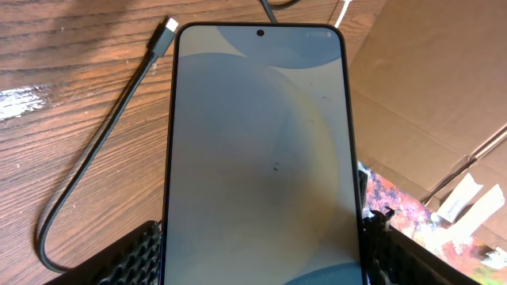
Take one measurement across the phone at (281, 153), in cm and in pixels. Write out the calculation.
Actual size ≈ 6.8 cm
Edge pixels: (168, 153), (354, 153)
Apparent size = 354 - 168 = 186 px
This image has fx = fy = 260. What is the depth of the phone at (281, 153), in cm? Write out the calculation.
Depth = focal length * actual size / apparent size = 260 * 6.8 / 186 = 9.5 cm
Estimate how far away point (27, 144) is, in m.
0.152
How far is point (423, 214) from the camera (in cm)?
87.8
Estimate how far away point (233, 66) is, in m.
0.099
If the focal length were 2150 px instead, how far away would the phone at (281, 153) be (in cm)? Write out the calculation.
Depth = focal length * actual size / apparent size = 2150 * 6.8 / 186 = 78.6 cm
